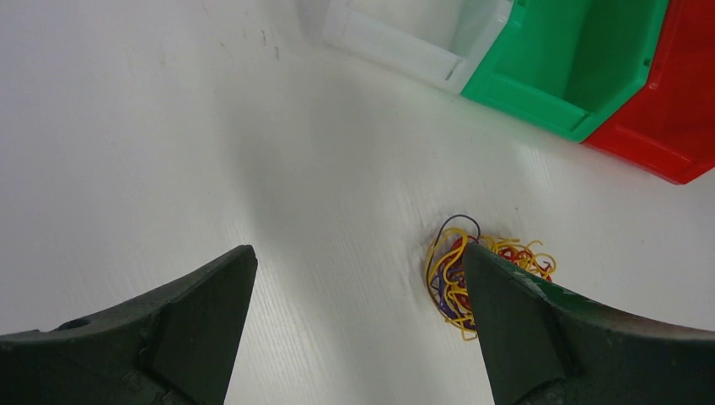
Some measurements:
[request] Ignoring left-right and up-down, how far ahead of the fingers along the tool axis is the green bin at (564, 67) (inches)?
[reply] 9.6
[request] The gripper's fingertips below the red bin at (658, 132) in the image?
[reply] Yes.
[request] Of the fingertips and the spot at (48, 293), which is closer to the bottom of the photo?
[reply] The spot at (48, 293).
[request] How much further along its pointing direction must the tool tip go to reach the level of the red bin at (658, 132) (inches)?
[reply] 6.7
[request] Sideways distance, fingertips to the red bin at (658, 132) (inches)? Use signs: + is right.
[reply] 10.5
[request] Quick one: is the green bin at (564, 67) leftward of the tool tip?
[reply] No.
